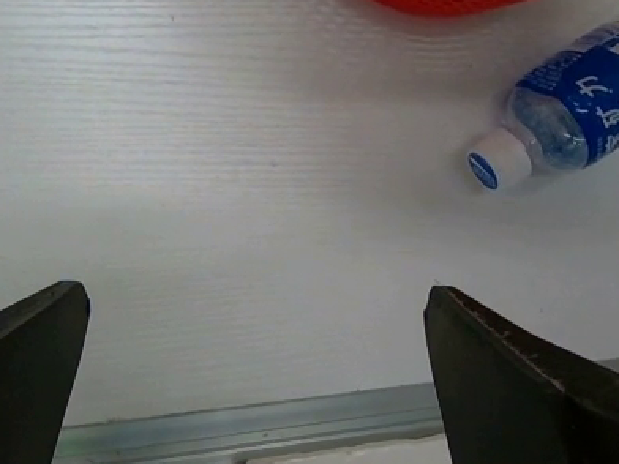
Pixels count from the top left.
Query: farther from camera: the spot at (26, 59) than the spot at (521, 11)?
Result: No.
